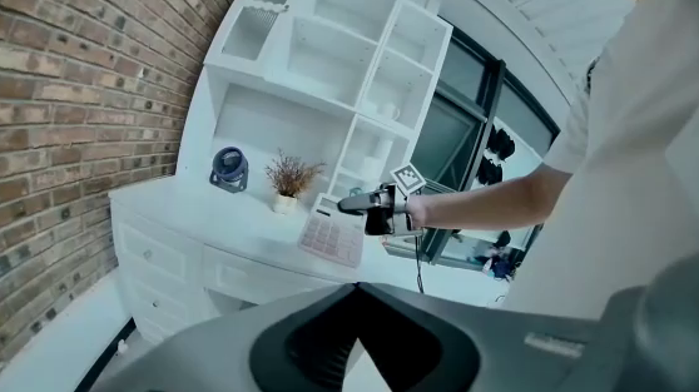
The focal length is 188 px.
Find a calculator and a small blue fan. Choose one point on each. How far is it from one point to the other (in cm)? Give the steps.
Calculator: at (332, 234), depth ~ 36.0 cm
Small blue fan: at (228, 168), depth ~ 75.6 cm
Gap in the image plane ~ 54.0 cm
Depth gap = 75.6 - 36.0 = 39.6 cm
Distance = sqrt(gap in the image plane**2 + depth gap**2) = sqrt(54.0**2 + 39.6**2) = 67.0 cm
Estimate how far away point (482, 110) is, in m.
1.455
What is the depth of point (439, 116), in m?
1.503
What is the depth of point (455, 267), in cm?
186.7
